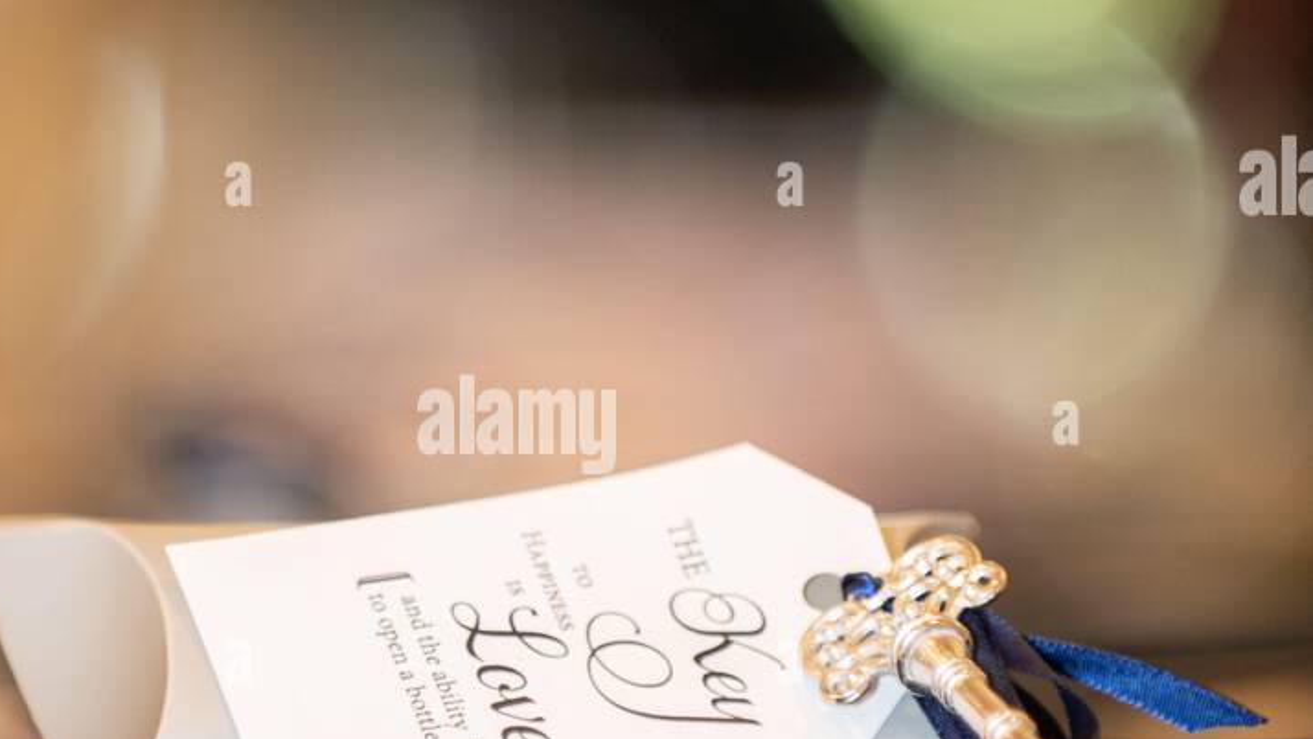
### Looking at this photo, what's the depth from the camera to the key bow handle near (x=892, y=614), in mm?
350

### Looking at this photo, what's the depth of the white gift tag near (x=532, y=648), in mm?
356

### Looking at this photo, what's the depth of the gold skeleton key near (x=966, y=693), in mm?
339

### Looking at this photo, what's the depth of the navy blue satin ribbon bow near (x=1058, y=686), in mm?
375

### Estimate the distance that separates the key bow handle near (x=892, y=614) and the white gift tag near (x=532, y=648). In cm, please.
4.2

